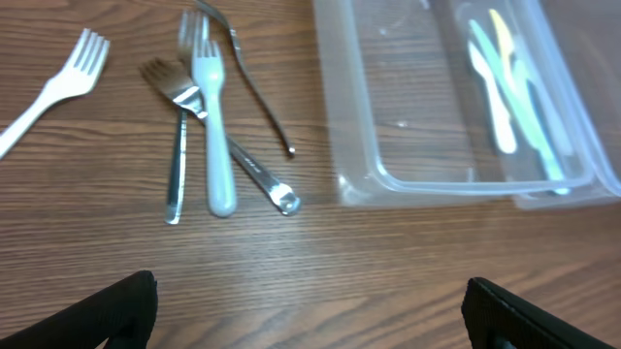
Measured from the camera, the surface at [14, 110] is 241 millimetres away.
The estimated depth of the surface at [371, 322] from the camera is 258 millimetres.
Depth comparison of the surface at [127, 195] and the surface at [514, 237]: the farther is the surface at [514, 237].
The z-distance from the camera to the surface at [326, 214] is 278 millimetres.
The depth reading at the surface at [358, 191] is 267 millimetres.
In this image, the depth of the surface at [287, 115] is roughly 300 millimetres.
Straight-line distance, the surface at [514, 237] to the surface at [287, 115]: 262 millimetres.
